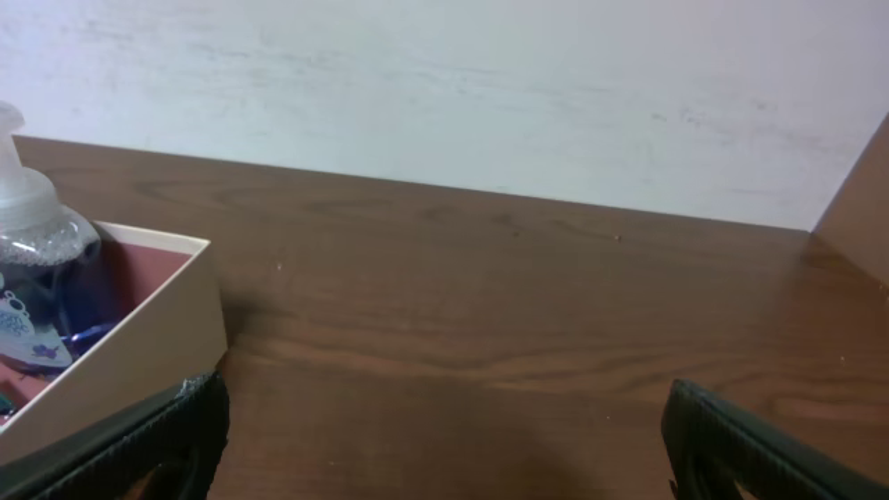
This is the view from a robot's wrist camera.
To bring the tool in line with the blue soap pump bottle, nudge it left.
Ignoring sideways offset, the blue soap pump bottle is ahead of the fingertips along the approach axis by 13.6 cm.
